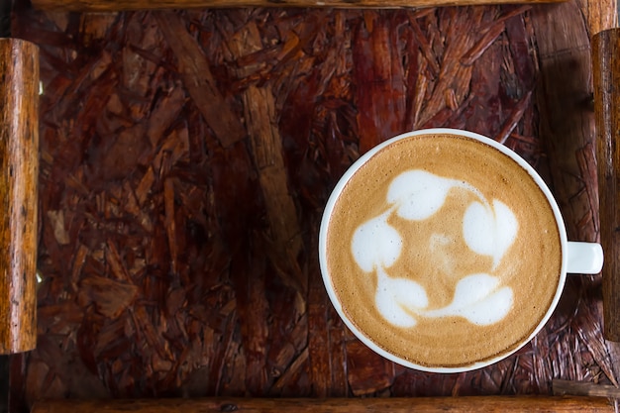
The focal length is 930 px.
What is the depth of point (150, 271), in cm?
43.4
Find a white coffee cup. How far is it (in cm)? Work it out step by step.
Location: (570, 252)
Opposite edges: (319, 250), (602, 254)
Size in pixels = sqrt((602 - 319)^2 + (254 - 250)^2) = 283 px
Physical size ≈ 11.8 cm
Depth = focal length * physical size / size in pixels = 930 * 11.8 / 283 = 38.8 cm
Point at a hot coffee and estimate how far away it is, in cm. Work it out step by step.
Location: (443, 252)
Opposite edges: (348, 180), (540, 321)
Size in pixels = sqrt((540 - 348)^2 + (321 - 180)^2) = 238 px
Physical size ≈ 9.8 cm
Depth = focal length * physical size / size in pixels = 930 * 9.8 / 238 = 38.3 cm
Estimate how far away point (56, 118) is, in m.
0.438
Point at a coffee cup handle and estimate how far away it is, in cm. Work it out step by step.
Location: (584, 258)
Opposite edges: (568, 257), (602, 259)
Size in pixels = sqrt((602 - 568)^2 + (259 - 257)^2) = 34 px
Physical size ≈ 1.5 cm
Depth = focal length * physical size / size in pixels = 930 * 1.5 / 34 = 41.0 cm
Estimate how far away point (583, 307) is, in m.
0.433
